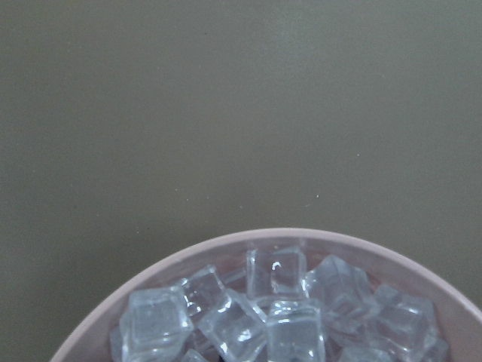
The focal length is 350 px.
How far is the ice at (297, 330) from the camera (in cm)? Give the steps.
Actual size: about 2.4 cm
Opposite edges: (266, 332), (322, 330)
Apparent size = sqrt((322 - 266)^2 + (332 - 330)^2) = 56 px
Depth = focal length * actual size / apparent size = 350 * 2.4 / 56 = 15.0 cm
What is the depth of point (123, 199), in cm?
23.7
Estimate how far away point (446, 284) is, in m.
0.222
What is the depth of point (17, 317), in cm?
21.8
